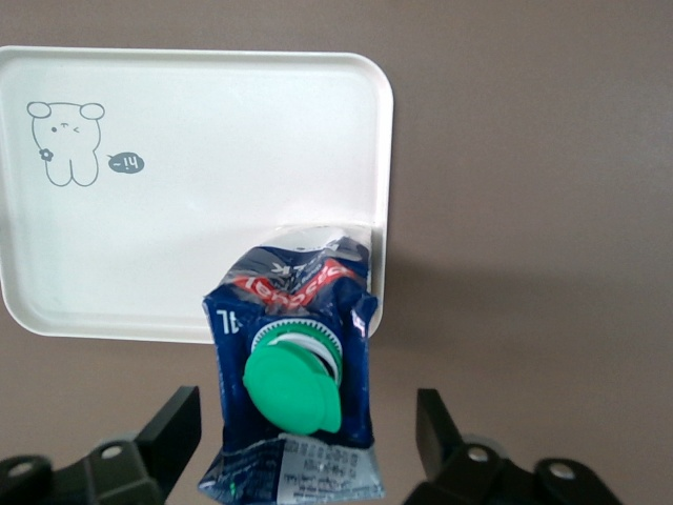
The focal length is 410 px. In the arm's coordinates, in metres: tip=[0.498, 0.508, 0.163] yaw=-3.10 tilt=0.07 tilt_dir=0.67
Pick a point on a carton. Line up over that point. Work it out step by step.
Carton: pixel (294, 379)
Where the gripper would land: (312, 402)
Gap right in the picture ≈ -0.001 m
Gap up in the picture ≈ 0.027 m
Picture right, in the arm's axes = (cos(yaw), sin(yaw)) = (cos(-3.10), sin(-3.10)) = (-0.999, -0.042)
Picture up, in the arm's axes = (-sin(yaw), cos(yaw)) = (0.042, -0.999)
Move = gap right · picture right + gap up · picture up = -0.001 · (-0.999, -0.042) + 0.027 · (0.042, -0.999) = (0.002, -0.027) m
Target = tip + move = (0.498, 0.508) + (0.002, -0.027) = (0.500, 0.481) m
Length of the move = √(0.002² + (-0.027)²) = 0.027 m
Lined up already (within 0.02 m)? 0.027 ≥ 0.02, so no
